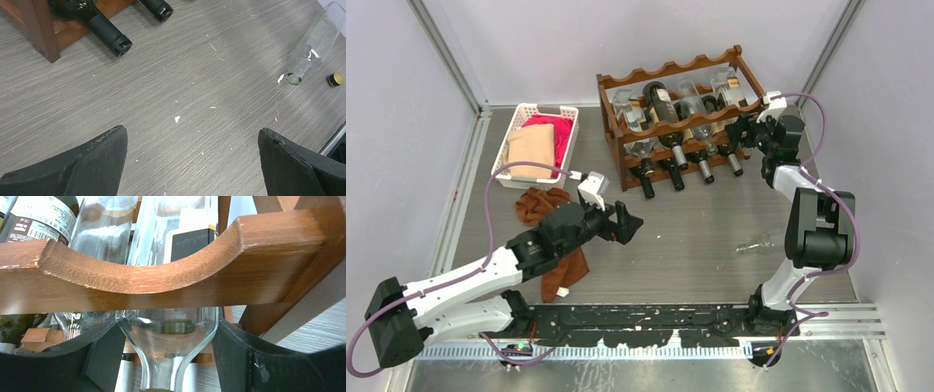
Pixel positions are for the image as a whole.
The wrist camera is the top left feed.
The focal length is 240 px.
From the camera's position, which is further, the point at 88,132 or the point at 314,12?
the point at 314,12

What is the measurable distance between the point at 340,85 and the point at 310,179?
0.531 metres

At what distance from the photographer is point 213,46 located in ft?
1.383

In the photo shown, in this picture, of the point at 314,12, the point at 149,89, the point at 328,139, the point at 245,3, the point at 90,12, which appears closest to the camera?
the point at 90,12

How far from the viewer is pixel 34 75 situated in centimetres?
31.8

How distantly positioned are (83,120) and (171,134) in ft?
0.387

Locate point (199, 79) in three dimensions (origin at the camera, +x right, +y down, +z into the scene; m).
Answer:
(0.044, -0.029, 0.388)

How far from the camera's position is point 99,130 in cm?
31.6

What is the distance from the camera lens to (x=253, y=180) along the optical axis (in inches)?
13.89

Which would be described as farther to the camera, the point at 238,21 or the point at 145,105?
the point at 238,21

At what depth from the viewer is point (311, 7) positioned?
56.1 centimetres

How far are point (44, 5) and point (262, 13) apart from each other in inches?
16.25

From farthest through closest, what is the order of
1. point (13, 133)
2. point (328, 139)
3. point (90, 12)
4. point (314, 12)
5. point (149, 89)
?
point (314, 12), point (328, 139), point (149, 89), point (90, 12), point (13, 133)

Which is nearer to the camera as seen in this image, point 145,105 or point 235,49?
point 145,105

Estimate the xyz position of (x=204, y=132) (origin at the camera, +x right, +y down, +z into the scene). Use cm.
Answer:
(4.9, 5.2, 35.8)

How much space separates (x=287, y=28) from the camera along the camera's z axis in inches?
19.81

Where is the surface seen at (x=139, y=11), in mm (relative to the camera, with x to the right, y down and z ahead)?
(-54, -142, 401)

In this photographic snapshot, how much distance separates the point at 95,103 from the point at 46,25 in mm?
109

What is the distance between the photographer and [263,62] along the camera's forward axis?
0.446 meters

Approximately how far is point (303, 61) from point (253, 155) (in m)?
0.205

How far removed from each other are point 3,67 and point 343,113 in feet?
1.942

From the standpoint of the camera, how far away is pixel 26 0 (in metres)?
0.234

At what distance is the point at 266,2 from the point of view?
1.681ft
